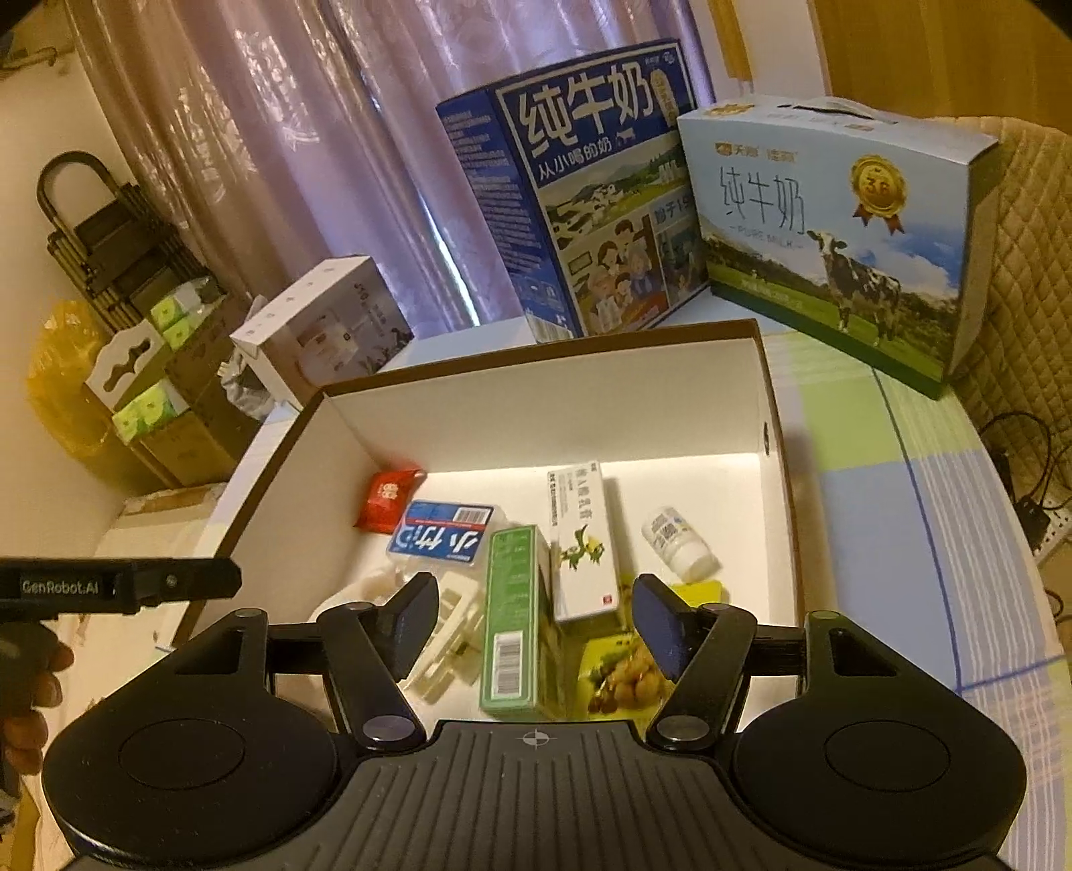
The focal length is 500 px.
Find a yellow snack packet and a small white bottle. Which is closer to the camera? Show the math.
Yellow snack packet: pixel (624, 671), depth ≈ 26.4 cm
Small white bottle: pixel (677, 540), depth ≈ 29.8 cm
Compare the depths: 26.4 < 29.8
Answer: yellow snack packet
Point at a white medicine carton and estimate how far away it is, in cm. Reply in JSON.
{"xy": [583, 543], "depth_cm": 30.8}
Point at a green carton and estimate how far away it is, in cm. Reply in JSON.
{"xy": [516, 624], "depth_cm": 26.0}
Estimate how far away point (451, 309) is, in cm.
148.8
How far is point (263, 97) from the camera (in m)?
1.012
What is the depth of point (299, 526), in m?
0.363
